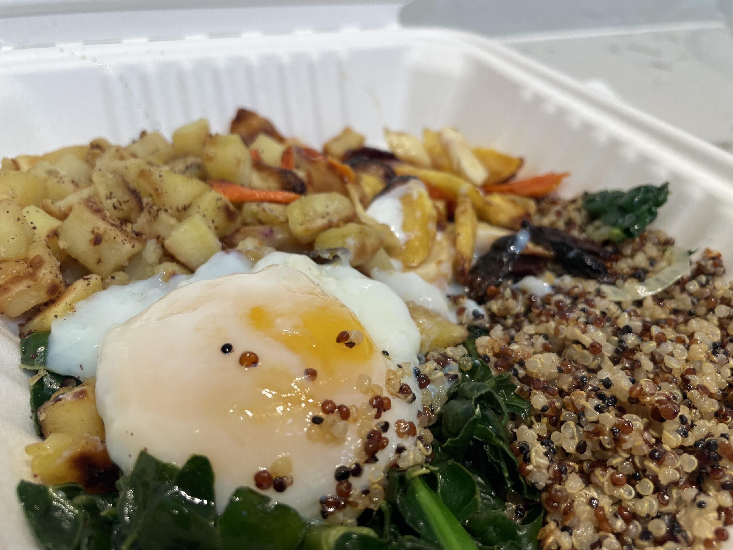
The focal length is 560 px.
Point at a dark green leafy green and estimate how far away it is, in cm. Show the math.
Position in the image: (624, 211)
Edges: (586, 232), (668, 194)
Apparent size = sqrt((668 - 586)^2 + (232 - 194)^2) = 90 px
Physical size ≈ 2.8 cm
Depth = focal length * physical size / apparent size = 560 * 2.8 / 90 = 17.4 cm
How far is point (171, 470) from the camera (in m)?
0.108
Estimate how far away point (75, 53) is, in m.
0.195
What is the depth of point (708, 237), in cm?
16.2
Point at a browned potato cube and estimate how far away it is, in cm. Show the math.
Position in the image: (74, 462)
Edges: (25, 450), (119, 472)
Apparent size = sqrt((119 - 25)^2 + (472 - 450)^2) = 97 px
Physical size ≈ 1.9 cm
Depth = focal length * physical size / apparent size = 560 * 1.9 / 97 = 11.0 cm
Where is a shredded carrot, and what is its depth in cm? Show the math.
Position in the image: (252, 194)
Edges: (211, 188), (299, 198)
Apparent size = sqrt((299 - 211)^2 + (198 - 188)^2) = 89 px
Physical size ≈ 2.5 cm
Depth = focal length * physical size / apparent size = 560 * 2.5 / 89 = 15.7 cm
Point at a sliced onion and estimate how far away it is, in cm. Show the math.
Position in the image: (654, 281)
Edges: (609, 299), (689, 262)
Apparent size = sqrt((689 - 609)^2 + (299 - 262)^2) = 88 px
Physical size ≈ 2.5 cm
Depth = focal length * physical size / apparent size = 560 * 2.5 / 88 = 15.9 cm
